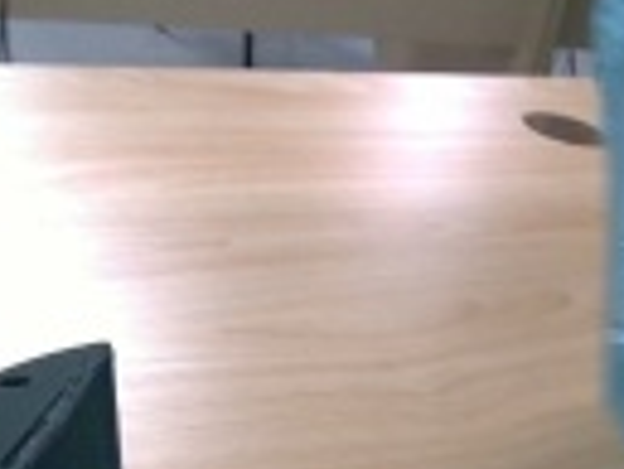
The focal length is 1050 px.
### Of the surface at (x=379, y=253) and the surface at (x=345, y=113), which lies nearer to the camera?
Closer: the surface at (x=379, y=253)

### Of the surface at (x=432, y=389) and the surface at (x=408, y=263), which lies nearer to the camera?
Closer: the surface at (x=432, y=389)

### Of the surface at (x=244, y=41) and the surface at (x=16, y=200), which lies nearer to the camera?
Closer: the surface at (x=16, y=200)

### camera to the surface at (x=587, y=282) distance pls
I'd estimate 41.9cm.

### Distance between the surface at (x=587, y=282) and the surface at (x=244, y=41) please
Straight line: 230.0cm.

